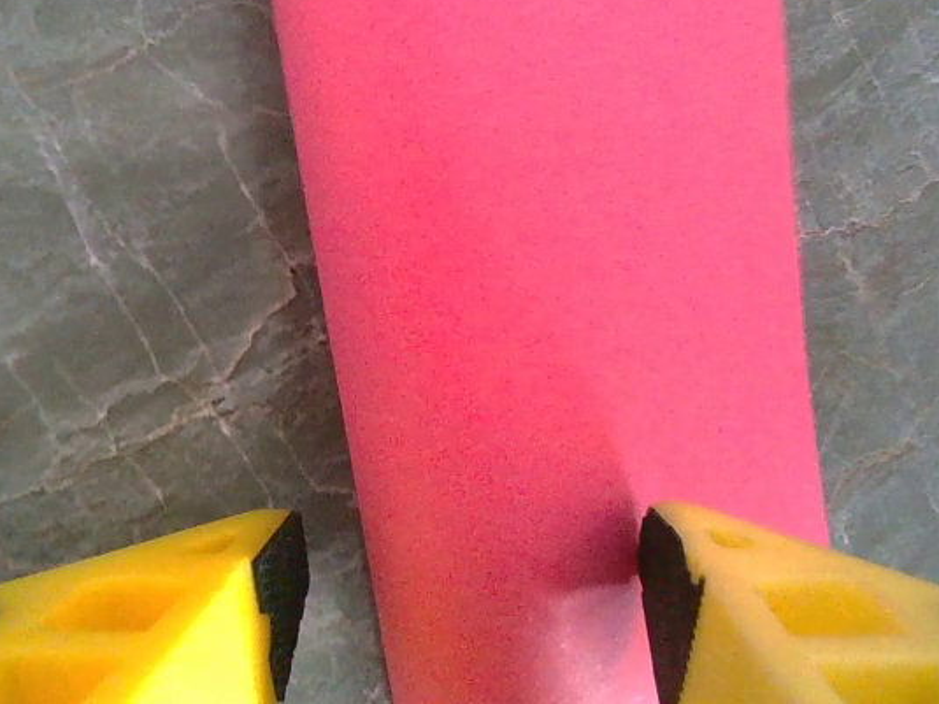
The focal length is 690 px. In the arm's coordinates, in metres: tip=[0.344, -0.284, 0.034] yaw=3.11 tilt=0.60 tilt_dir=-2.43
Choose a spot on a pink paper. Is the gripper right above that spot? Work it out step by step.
Pink paper: pixel (536, 72)
Where the gripper would land: (458, 535)
Gap right in the image ≈ 0.008 m
Gap up in the image ≈ 0.061 m
Image right, in the arm's axes = (cos(yaw), sin(yaw)) = (cos(3.11), sin(3.11)) = (-1.000, 0.032)
Image up, in the arm's axes = (-sin(yaw), cos(yaw)) = (-0.032, -1.000)
Move = gap right * image right + gap up * image up = 0.008 * (-1.000, 0.032) + 0.061 * (-0.032, -1.000) = (-0.010, -0.061) m
New position = tip + move = (0.344, -0.284) + (-0.010, -0.061) = (0.334, -0.345) m
Length of the move = sqrt((-0.010)^2 + (-0.061)^2) = 0.062 m
Lined up (within 0.02 m)? 0.062 >= 0.02, so no
